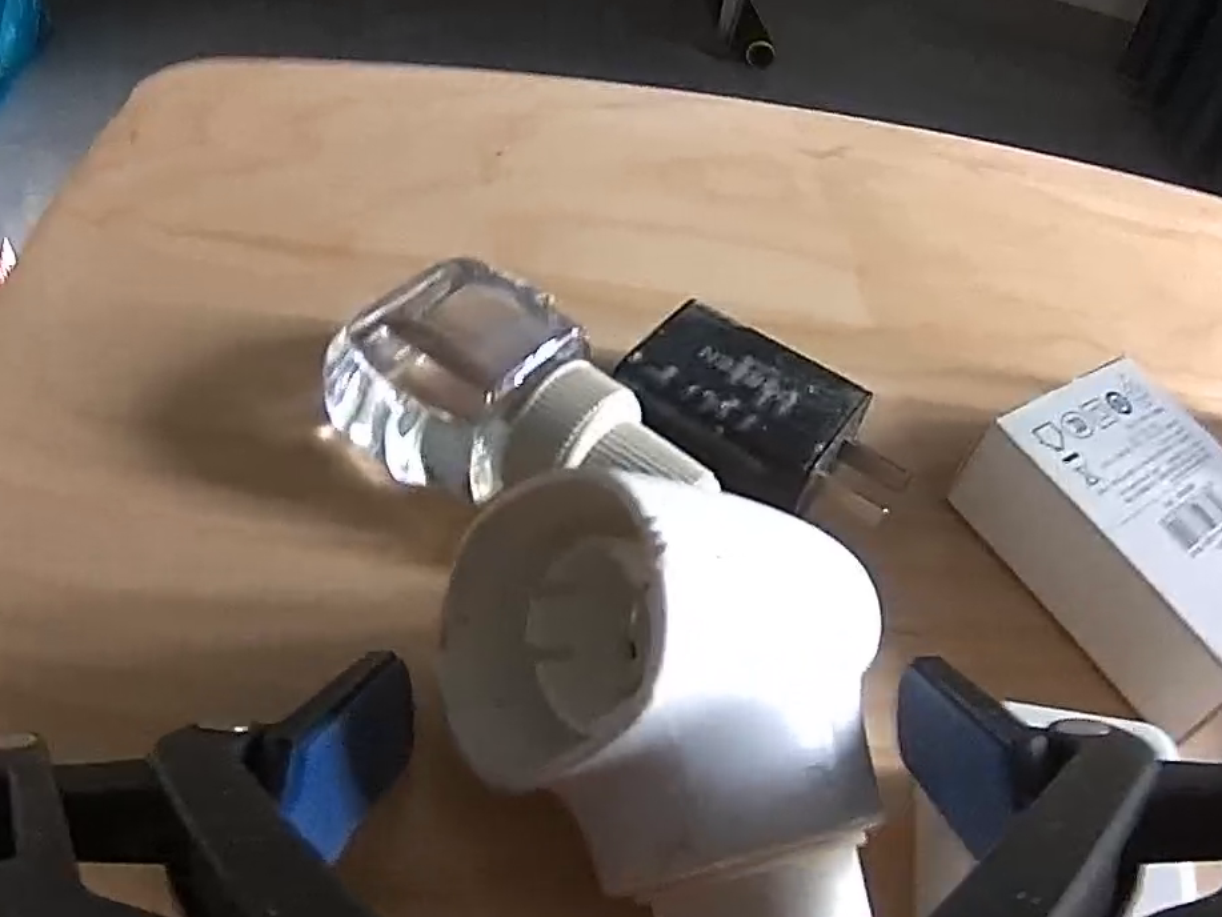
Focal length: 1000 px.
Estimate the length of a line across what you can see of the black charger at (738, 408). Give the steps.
Physical span ≈ 6.5 cm
Edge pixels: (629, 350), (895, 492)
Apparent span = √((895 − 629)² + (492 − 350)²) = 302 px
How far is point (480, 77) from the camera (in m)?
0.30
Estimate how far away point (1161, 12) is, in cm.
129.6
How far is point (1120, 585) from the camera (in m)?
0.18
